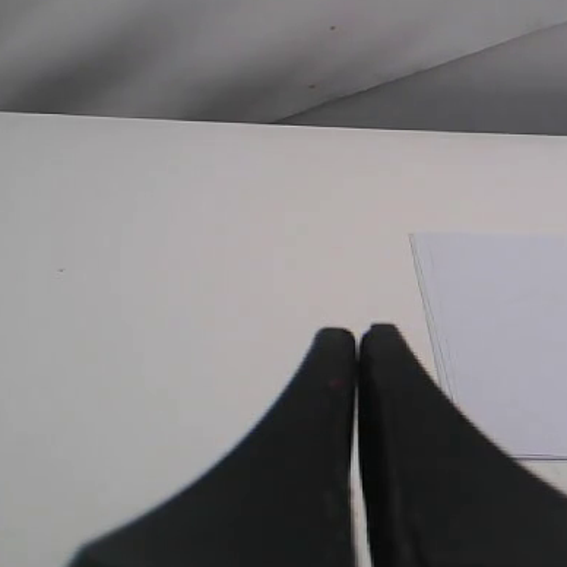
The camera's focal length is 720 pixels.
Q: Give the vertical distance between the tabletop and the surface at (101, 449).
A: ~0.000 m
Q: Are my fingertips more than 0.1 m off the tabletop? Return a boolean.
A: True
